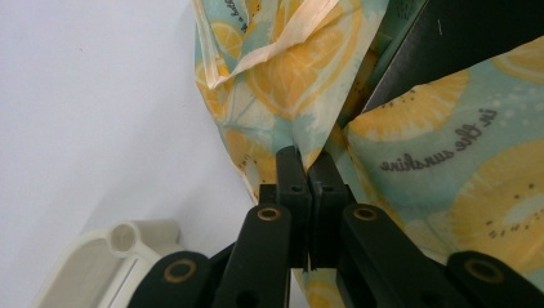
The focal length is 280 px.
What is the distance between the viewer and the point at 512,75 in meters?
0.067

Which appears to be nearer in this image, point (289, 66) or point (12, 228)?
point (289, 66)

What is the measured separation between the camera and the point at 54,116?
193 mm

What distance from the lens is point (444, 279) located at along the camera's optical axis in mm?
50

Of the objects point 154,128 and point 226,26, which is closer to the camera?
point 226,26

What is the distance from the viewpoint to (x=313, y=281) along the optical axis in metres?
0.090

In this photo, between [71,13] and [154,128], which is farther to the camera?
[71,13]

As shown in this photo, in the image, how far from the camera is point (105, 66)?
0.193 metres

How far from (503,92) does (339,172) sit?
47 millimetres

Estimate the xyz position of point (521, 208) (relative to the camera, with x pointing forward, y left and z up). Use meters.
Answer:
(0.069, -0.062, -0.013)

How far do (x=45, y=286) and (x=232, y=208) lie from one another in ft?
0.308

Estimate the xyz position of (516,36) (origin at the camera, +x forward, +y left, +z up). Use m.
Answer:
(0.094, -0.082, 0.040)

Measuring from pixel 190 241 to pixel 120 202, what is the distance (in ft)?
0.172

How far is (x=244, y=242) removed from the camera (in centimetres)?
6.1

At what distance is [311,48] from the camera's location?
0.082 meters

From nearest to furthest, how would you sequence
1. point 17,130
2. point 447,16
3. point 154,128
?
point 447,16, point 154,128, point 17,130

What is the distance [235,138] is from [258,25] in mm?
45

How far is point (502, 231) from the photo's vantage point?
0.071 metres

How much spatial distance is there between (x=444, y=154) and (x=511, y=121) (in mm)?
15

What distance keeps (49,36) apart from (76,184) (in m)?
0.118

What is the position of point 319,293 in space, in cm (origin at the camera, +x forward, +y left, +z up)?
(9.0, -1.5, -4.5)

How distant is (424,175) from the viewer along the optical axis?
2.92 inches

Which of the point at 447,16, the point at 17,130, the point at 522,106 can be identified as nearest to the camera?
the point at 522,106
